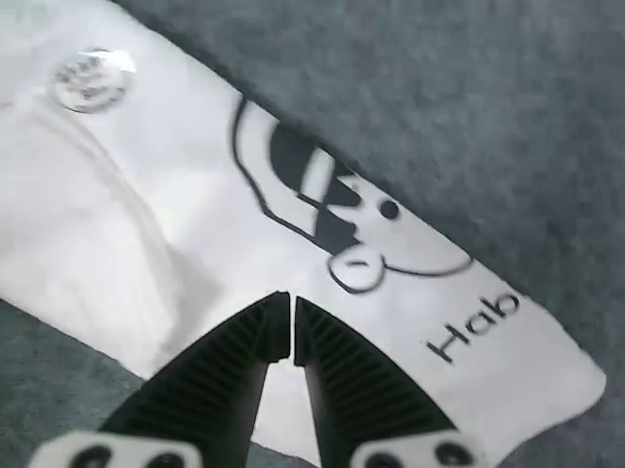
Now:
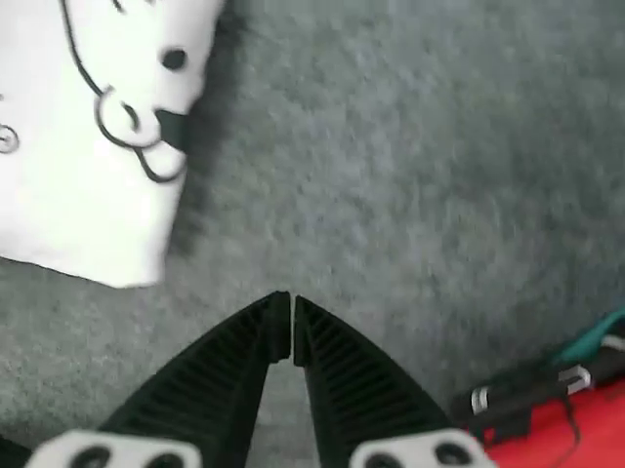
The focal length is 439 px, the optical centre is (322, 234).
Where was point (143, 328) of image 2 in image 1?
hidden
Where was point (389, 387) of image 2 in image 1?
on the gripper
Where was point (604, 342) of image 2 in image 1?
out of view
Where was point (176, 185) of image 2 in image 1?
hidden
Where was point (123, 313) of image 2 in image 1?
hidden
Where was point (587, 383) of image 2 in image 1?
out of view
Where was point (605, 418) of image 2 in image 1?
out of view
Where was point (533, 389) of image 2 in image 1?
out of view
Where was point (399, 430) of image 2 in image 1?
on the gripper
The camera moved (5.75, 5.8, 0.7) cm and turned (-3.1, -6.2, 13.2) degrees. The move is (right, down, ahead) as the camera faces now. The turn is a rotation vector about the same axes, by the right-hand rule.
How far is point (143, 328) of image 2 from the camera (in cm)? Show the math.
In image 1: hidden, so can't triangulate
Depth ≈ 24.4 cm
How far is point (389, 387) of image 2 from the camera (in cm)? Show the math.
In image 1: it moves with the camera, so can't triangulate
Depth ≈ 9.3 cm
